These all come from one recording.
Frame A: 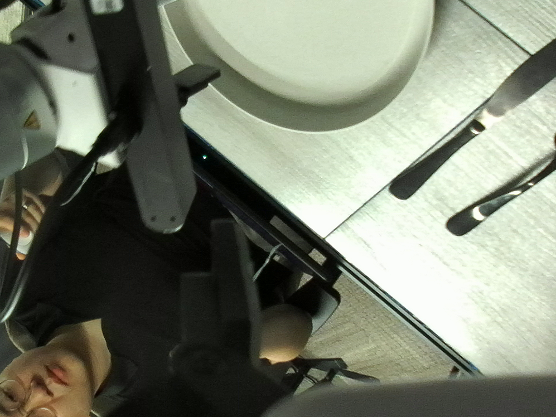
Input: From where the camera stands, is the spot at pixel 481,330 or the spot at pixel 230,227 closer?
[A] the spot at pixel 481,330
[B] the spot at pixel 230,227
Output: B
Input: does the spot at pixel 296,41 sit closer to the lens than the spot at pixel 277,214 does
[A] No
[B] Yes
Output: B
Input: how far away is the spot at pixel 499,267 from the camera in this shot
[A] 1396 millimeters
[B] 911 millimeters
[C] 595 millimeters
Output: C
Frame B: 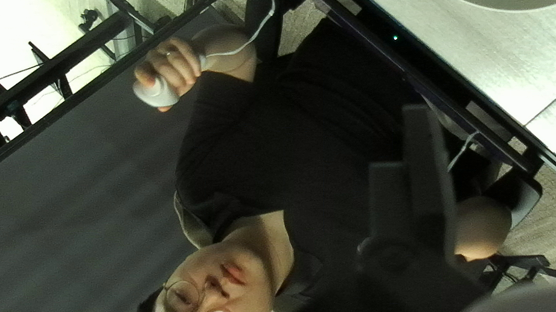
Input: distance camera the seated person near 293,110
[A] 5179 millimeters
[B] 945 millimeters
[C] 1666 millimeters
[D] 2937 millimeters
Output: B
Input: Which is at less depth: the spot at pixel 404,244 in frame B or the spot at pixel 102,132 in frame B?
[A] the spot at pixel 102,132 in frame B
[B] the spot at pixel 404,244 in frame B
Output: B
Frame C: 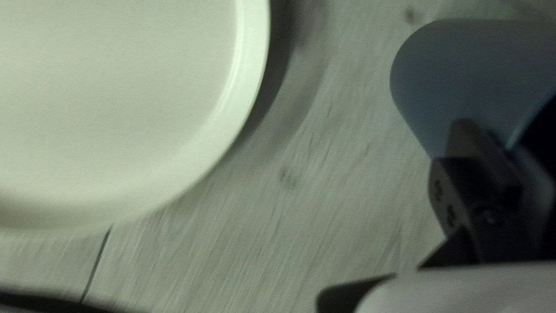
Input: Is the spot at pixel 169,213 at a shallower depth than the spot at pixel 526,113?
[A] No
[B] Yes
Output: A
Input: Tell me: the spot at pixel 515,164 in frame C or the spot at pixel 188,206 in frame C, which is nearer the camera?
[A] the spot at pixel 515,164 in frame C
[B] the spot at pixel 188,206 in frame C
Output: A
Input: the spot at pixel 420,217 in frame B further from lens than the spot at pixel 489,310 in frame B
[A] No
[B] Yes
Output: B
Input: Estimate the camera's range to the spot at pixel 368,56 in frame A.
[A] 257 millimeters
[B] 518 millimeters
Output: B
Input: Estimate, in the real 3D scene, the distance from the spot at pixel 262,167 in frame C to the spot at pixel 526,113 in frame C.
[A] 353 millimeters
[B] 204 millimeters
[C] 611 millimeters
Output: B
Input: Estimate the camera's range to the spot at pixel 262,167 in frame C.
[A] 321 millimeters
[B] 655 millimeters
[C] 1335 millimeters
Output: A
